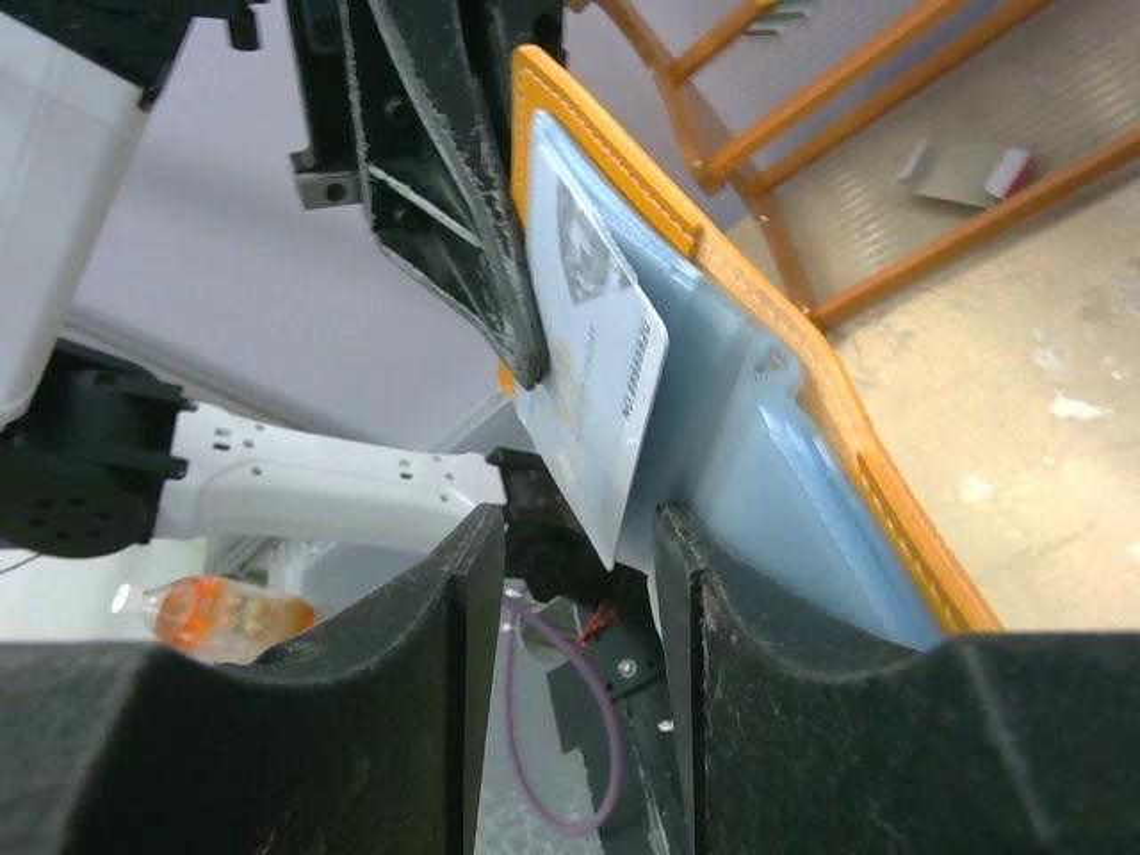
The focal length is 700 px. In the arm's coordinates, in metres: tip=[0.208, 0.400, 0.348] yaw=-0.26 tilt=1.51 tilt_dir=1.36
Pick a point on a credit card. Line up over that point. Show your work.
Credit card: at (583, 417)
Going straight down, the gripper lands at: (606, 527)
Error right in the image ≈ 0.007 m, ignoring height (the point only appears left of the landing spot because of the viewpoint)
Error up in the image ≈ 0.018 m
Image right, in the arm's axes = (cos(yaw), sin(yaw)) = (cos(-0.26), sin(-0.26)) = (0.966, -0.257)
Image up, in the arm's axes = (-sin(yaw), cos(yaw)) = (0.257, 0.966)
Move = error right × image right + error up × image up = 0.007 × (0.966, -0.257) + 0.018 × (0.257, 0.966) = (0.011, 0.016) m
New position = tip + move = (0.208, 0.400) + (0.011, 0.016) = (0.219, 0.416) m
Distance to move = √(0.011² + 0.016²) = 0.019 m
Lined up before moving (within 0.02 m)? 0.019 < 0.02, so yes
